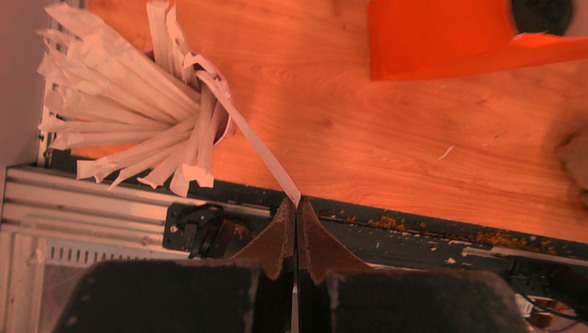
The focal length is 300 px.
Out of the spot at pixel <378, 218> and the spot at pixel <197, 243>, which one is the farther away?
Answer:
The spot at pixel <378, 218>
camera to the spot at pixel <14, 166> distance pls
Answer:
0.408 m
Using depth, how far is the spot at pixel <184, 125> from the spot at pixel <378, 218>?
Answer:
0.353 m
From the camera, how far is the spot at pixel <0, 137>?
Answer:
0.381 m
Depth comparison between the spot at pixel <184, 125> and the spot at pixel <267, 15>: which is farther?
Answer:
The spot at pixel <267, 15>
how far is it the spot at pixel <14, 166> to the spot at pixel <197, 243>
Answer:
0.299 m
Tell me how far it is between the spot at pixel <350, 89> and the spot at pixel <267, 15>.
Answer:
0.159 m
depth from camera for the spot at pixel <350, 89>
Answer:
0.454 m
